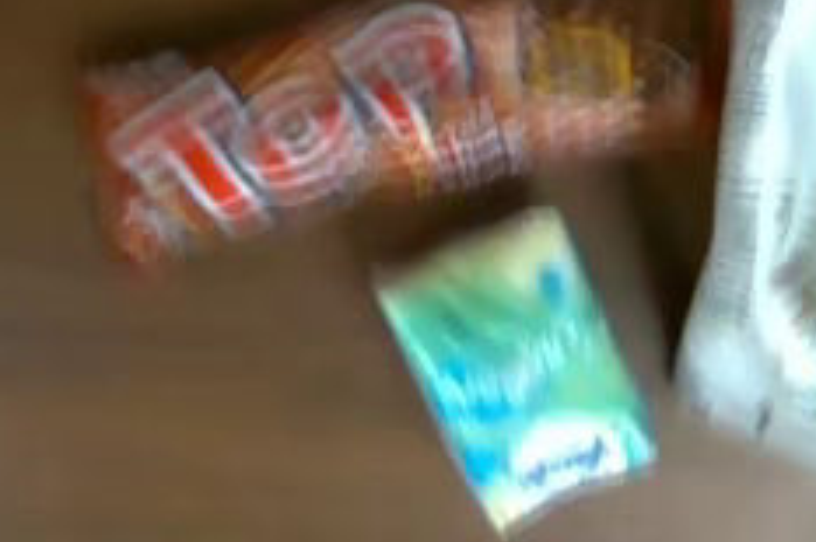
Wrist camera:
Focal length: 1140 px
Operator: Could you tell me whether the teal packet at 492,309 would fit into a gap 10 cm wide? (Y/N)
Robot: Y
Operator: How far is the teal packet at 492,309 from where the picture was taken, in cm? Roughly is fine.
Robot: Around 30 cm.
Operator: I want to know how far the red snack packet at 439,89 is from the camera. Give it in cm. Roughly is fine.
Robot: I'd say 29 cm.
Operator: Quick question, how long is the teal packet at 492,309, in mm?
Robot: It's 76 mm long.
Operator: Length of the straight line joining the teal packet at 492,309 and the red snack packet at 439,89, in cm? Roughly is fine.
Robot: That's roughly 6 cm.
